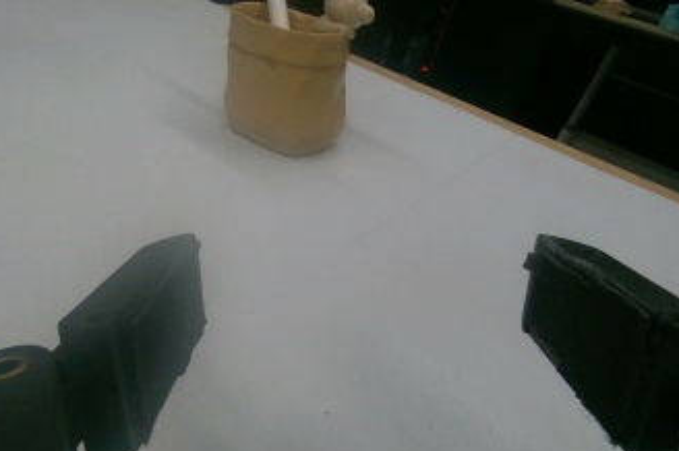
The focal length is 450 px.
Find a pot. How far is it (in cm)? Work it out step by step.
Pixel: (286, 77)
Edges: (227, 76), (345, 84)
Span in the image = √((345 − 227)² + (84 − 76)²) = 118 px
Actual span ≈ 7.6 cm
Depth = focal length × actual span ÷ span in the image = 450 × 7.6 ÷ 118 = 29.0 cm
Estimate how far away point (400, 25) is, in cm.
182.3
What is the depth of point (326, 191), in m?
0.28
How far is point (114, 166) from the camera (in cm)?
24.9
